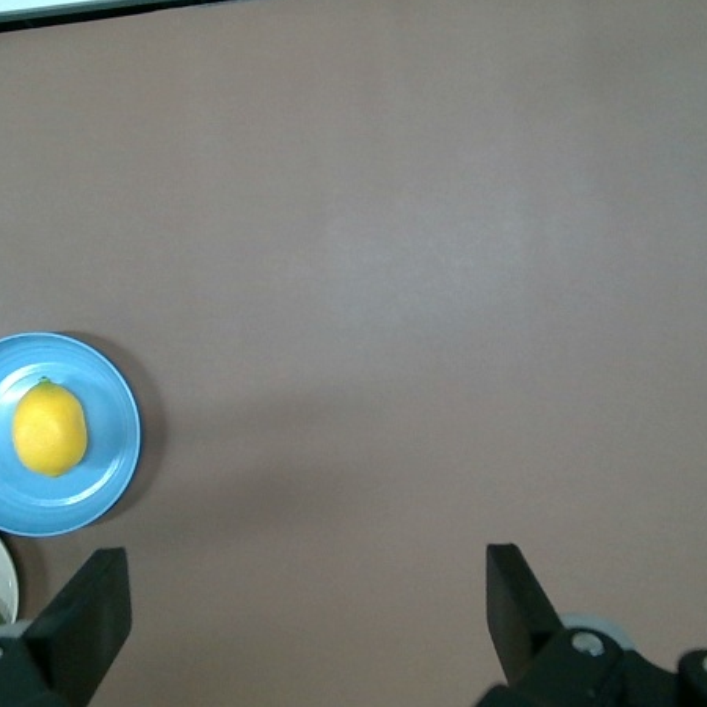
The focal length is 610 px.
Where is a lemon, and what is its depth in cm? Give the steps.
Pixel: (51, 428)
Edge pixels: (20, 401), (79, 460)
Apparent size = sqrt((79 - 20)^2 + (460 - 401)^2) = 83 px
Real size: about 7.5 cm
Depth = focal length * real size / apparent size = 610 * 7.5 / 83 = 55.1 cm
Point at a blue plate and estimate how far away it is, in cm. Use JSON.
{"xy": [19, 501], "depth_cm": 59.9}
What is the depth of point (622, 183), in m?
0.612
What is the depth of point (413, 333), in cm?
61.2
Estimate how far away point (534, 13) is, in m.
0.611
